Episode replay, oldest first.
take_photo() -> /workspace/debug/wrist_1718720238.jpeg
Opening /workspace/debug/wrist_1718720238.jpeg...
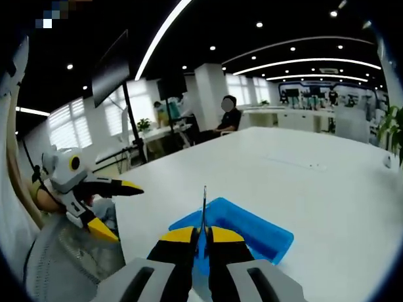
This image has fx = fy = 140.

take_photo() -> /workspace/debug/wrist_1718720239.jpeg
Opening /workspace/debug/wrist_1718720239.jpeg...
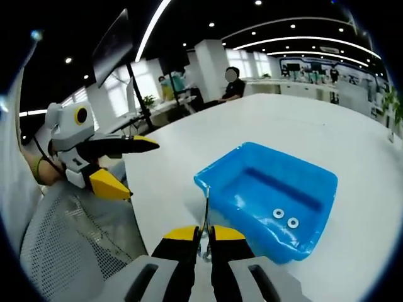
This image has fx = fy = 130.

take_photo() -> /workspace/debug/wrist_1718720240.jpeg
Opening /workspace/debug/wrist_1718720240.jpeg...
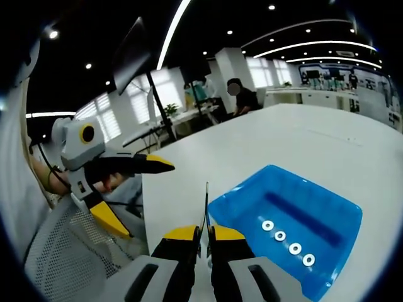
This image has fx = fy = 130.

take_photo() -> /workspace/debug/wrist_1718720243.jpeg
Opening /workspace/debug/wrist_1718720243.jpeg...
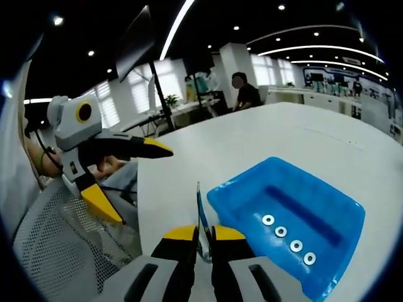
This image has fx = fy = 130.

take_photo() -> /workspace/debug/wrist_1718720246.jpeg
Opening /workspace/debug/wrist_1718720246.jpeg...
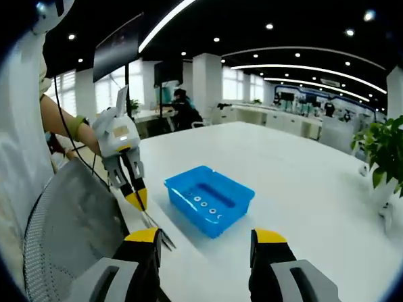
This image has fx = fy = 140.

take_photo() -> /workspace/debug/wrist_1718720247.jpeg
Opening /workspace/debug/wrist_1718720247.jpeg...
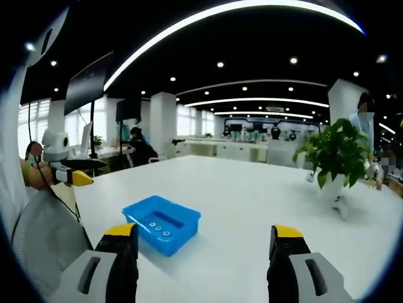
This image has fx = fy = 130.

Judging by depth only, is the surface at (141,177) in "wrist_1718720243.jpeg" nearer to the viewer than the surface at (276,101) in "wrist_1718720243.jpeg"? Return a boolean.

true

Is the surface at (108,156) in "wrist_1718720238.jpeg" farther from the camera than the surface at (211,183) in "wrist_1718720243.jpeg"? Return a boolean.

true

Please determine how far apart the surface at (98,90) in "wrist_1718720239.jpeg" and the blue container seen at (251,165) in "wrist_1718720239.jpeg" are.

179.2 inches

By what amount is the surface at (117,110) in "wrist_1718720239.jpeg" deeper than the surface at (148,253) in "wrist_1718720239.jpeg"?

119.6 inches

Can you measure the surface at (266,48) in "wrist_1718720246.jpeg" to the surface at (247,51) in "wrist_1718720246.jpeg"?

23.5 inches

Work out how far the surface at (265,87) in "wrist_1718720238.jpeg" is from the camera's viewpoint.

223.5 inches

